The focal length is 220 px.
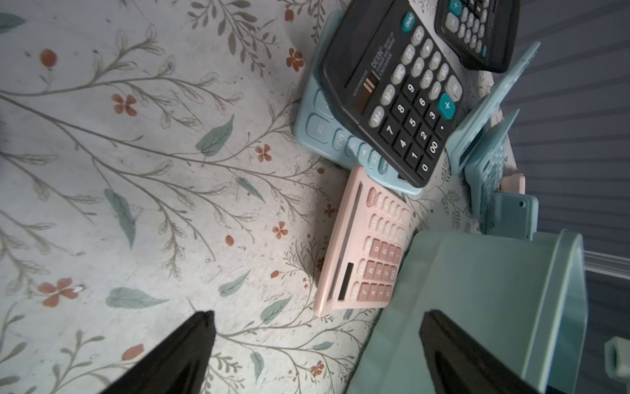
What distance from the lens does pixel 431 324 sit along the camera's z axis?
0.290ft

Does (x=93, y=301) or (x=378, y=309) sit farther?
(x=378, y=309)

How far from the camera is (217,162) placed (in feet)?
0.522

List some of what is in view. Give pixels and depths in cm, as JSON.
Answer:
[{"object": "pink calculator", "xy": [367, 245], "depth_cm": 21.6}, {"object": "black calculator", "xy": [392, 89], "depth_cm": 18.2}, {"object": "box", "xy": [477, 290], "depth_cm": 20.8}]

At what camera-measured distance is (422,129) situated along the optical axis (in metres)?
0.200

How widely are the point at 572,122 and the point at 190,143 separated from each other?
25.59 inches

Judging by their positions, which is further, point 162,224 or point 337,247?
point 337,247

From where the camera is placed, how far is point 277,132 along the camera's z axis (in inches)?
7.19

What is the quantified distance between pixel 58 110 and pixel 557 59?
24.54 inches

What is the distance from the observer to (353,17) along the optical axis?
0.507 feet

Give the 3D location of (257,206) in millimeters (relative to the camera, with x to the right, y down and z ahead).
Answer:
(-46, 7, 178)

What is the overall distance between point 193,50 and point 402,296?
0.297 meters

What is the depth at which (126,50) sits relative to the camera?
0.127m

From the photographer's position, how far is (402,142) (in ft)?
0.623

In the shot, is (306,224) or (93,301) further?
(306,224)

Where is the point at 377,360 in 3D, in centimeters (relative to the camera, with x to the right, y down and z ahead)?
(6.9, 16.8, 24.2)

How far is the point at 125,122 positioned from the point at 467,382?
19.5 cm

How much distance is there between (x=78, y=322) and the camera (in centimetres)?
12.5
